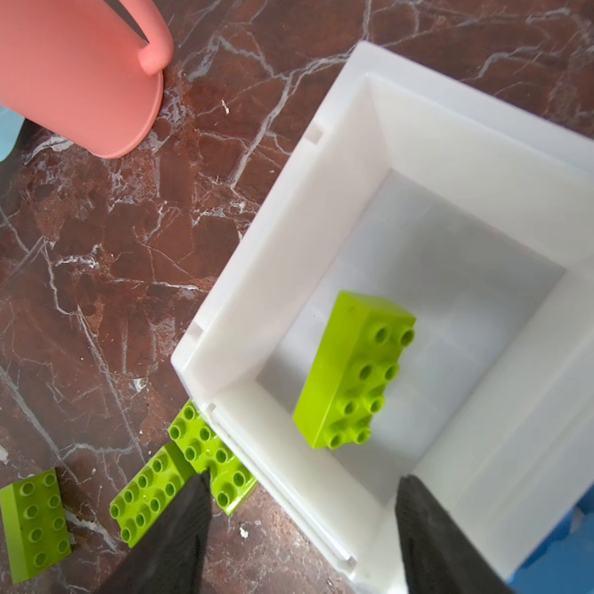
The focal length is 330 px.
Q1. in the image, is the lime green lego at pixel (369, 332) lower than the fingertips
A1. No.

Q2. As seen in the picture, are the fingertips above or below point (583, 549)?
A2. Above.

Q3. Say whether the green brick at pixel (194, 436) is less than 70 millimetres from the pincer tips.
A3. No.

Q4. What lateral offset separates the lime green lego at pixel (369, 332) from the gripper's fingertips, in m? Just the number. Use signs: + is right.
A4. +0.030

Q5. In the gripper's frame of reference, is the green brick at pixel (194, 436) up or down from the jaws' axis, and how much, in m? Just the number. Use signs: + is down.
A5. +0.078

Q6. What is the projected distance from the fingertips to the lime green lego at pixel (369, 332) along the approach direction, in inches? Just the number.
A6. 2.1

